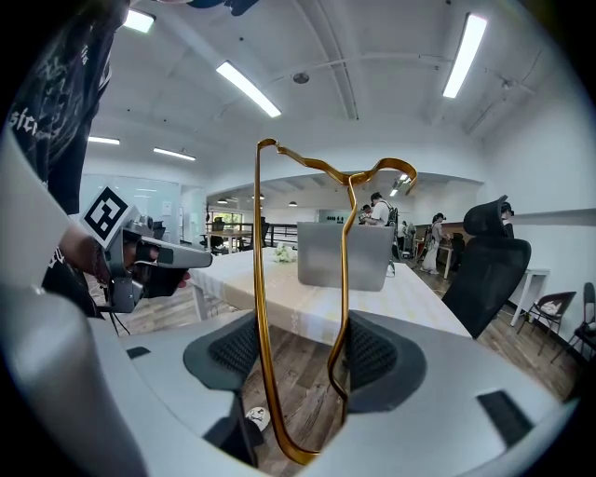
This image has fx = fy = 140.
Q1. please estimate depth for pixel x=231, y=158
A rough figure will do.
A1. ~4.3m

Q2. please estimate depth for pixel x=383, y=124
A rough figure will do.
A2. ~2.4m

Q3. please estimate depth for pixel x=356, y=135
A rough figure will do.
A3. ~2.8m

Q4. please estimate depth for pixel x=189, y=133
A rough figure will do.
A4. ~3.0m

